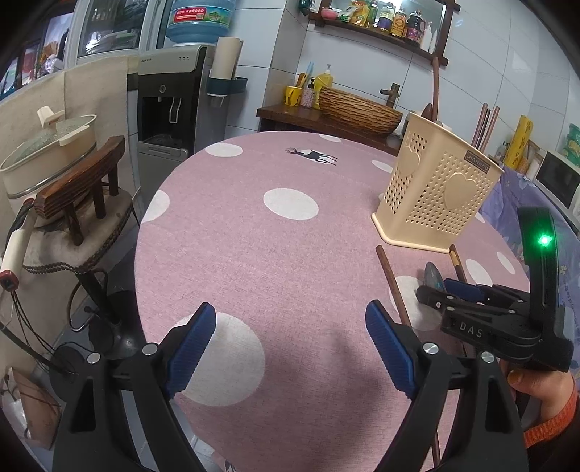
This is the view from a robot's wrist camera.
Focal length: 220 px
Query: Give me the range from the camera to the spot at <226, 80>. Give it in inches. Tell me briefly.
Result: Looking through the camera, the spot at <226, 80> is about 23.6 inches away.
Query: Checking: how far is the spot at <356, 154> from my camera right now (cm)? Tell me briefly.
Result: The spot at <356, 154> lies at roughly 52.3 centimeters from the camera.
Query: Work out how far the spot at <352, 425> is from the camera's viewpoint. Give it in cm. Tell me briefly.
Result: Relative to the camera, the spot at <352, 425> sits at a depth of 10.7 centimeters.
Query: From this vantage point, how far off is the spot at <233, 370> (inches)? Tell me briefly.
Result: The z-distance from the camera to the spot at <233, 370> is 4.9 inches.
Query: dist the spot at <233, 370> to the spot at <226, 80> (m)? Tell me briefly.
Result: The spot at <233, 370> and the spot at <226, 80> are 0.826 meters apart.
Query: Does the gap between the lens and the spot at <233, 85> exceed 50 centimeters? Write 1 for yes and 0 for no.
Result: 1
